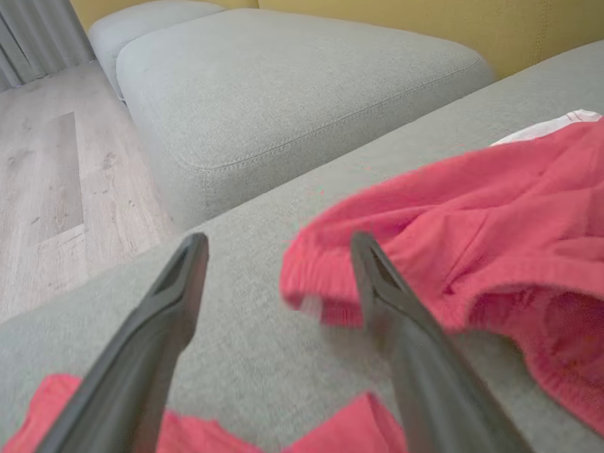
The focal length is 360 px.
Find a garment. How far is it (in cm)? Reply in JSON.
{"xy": [541, 243], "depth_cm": 15.2}
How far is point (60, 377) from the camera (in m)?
0.193
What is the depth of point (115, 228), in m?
0.982
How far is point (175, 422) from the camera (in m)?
0.157
